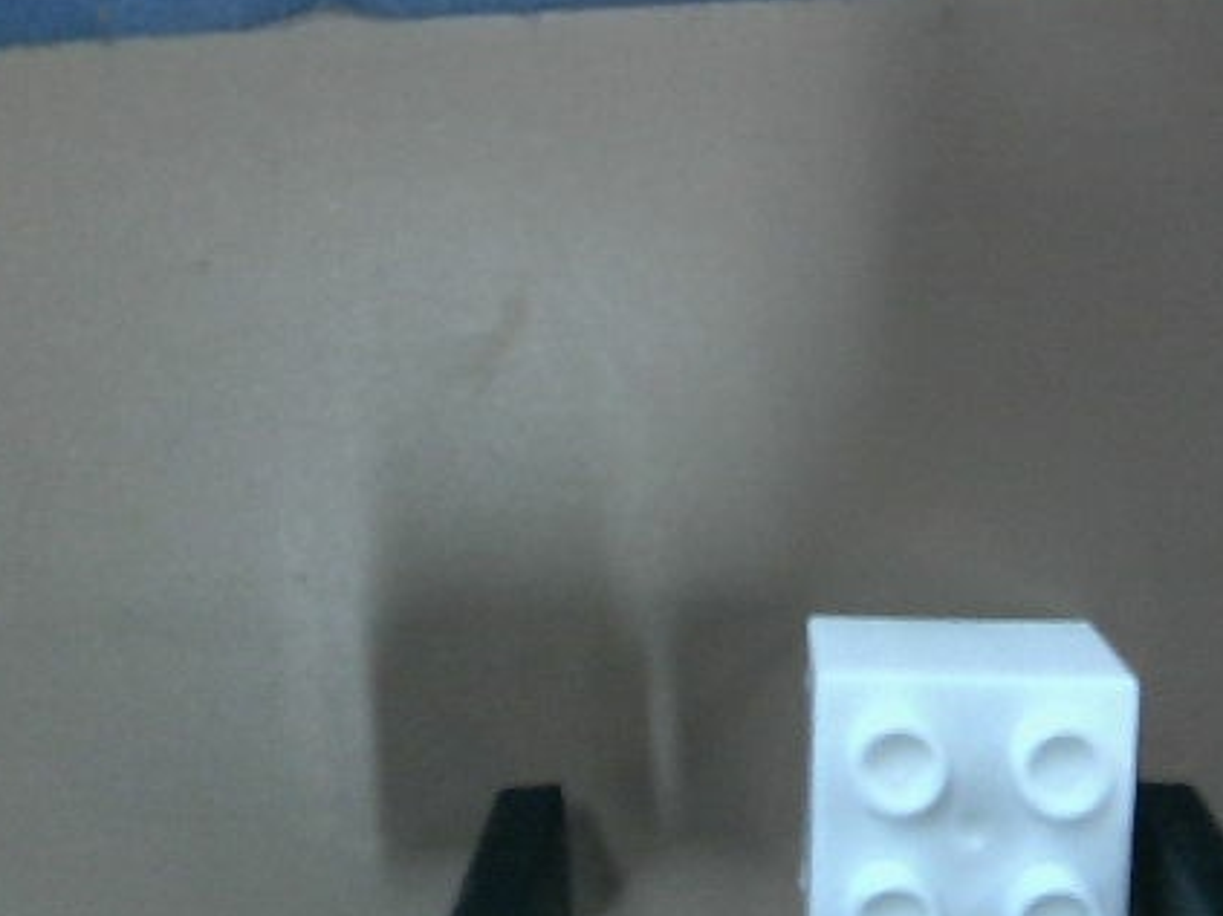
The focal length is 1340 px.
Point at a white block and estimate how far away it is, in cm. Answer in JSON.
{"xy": [972, 744], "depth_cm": 13.8}
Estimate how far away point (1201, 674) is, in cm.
15.6
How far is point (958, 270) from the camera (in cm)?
15.1
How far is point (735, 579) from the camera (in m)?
0.15
